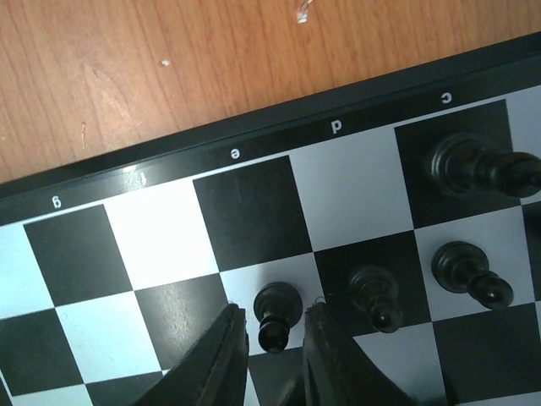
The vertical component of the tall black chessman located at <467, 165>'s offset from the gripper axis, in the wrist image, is 0.045 meters up.
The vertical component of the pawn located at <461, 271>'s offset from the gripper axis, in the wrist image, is 0.015 meters up.
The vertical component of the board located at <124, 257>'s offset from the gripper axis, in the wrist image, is 0.007 meters up.
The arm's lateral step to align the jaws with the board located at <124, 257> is 0.051 meters left.
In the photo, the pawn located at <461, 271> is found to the right of the gripper.
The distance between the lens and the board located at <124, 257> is 0.112 meters.
